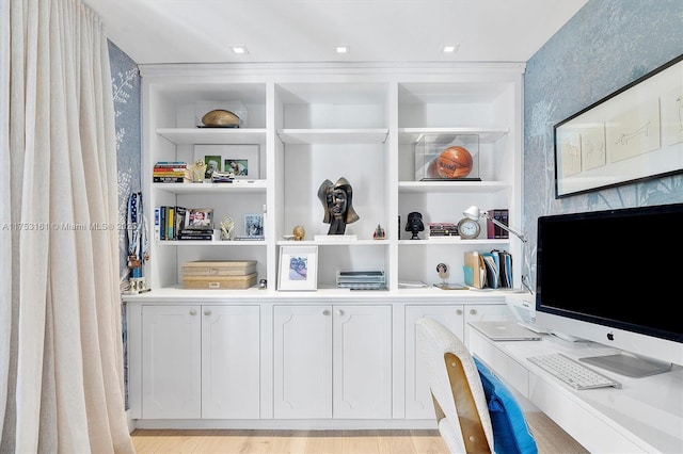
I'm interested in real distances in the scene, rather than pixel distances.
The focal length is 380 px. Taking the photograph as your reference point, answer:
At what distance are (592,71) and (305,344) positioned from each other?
2170 millimetres

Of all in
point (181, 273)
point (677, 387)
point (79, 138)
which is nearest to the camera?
point (677, 387)

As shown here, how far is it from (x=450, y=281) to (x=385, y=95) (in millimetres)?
1460

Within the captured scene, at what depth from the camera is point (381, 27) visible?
209 centimetres

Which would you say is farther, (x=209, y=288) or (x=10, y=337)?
(x=209, y=288)

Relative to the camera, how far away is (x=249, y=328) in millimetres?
2410

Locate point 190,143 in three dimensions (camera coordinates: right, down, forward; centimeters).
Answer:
(-115, -64, 291)

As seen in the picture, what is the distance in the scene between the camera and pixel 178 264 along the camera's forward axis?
293cm

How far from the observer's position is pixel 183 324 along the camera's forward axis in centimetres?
242

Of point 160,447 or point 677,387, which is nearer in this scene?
point 677,387

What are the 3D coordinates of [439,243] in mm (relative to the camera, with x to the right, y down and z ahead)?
(665, 113, 2596)

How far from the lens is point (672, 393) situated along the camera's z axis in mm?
1142

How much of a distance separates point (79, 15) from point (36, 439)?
1.92 m

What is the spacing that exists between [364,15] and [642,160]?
1439mm

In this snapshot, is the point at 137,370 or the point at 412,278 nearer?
the point at 137,370

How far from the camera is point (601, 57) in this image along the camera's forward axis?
1819mm

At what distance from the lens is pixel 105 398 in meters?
1.88

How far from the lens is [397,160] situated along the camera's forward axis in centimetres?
255

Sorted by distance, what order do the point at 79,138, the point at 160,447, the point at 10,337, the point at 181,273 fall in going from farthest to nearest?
1. the point at 181,273
2. the point at 160,447
3. the point at 79,138
4. the point at 10,337

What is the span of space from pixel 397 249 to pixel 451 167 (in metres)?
0.68

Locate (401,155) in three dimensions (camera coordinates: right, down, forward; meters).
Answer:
(0.46, -0.55, 2.91)

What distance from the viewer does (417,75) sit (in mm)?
2551

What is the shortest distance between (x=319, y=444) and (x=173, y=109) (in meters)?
2.56
